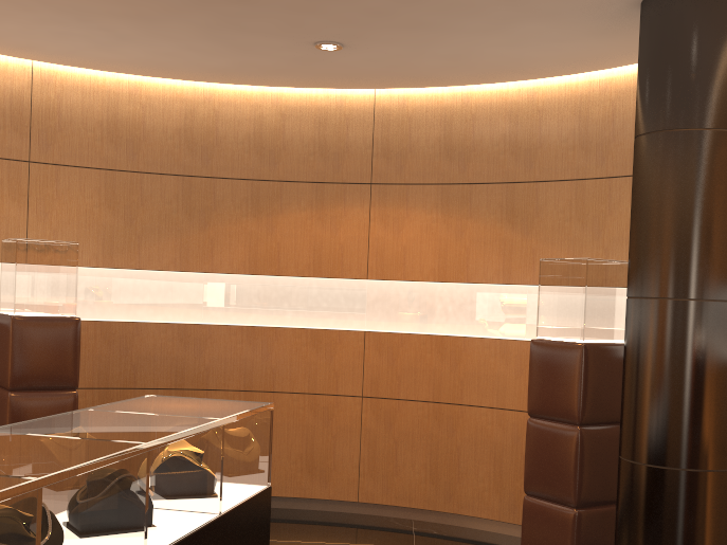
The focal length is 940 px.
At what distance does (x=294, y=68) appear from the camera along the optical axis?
6737 millimetres

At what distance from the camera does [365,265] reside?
734 centimetres

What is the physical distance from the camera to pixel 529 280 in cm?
677

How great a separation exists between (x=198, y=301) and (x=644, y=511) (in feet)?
13.1

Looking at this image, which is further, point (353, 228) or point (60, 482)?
point (353, 228)

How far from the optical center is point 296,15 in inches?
215

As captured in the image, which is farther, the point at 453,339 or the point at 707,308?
the point at 453,339

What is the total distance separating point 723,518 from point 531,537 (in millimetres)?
1412

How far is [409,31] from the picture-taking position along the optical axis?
5678 millimetres

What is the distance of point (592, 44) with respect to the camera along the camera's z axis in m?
5.78

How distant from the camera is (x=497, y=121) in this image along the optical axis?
22.9ft

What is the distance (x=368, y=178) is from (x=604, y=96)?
1906mm

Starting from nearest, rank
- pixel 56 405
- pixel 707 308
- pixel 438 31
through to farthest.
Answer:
pixel 707 308, pixel 438 31, pixel 56 405

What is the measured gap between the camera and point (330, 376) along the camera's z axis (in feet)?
24.2

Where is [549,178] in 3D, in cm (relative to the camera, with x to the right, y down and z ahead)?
(133, -67, 672)

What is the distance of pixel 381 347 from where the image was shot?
23.9 ft

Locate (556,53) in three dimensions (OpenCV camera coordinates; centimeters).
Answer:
(122, -139, 601)

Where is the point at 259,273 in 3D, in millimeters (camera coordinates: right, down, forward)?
(-816, 11, 7432)

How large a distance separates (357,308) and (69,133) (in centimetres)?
252

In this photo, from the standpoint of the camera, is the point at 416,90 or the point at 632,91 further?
the point at 416,90

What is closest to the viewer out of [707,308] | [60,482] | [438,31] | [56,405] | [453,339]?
[60,482]

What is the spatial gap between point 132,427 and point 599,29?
361 cm

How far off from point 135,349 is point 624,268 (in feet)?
12.3
